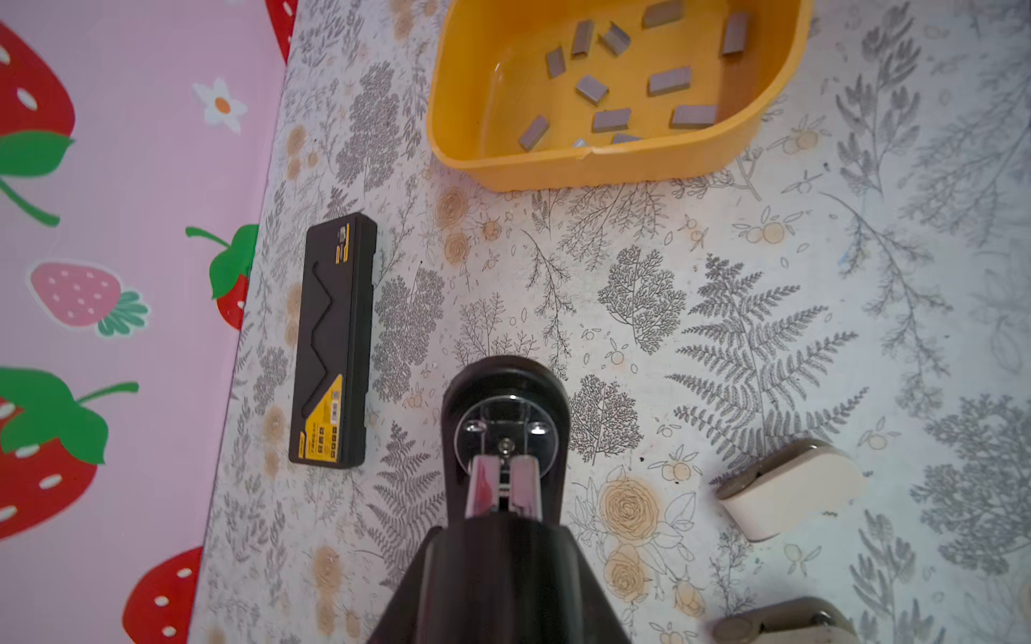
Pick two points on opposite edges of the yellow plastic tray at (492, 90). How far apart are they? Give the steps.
Physical size ≈ 23.9 cm
Opposite edges: (430, 95), (776, 95)
Size in pixels = 776 - 430 = 346 px
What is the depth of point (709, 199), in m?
0.250
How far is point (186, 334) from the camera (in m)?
0.481
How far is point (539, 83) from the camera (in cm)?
32.1
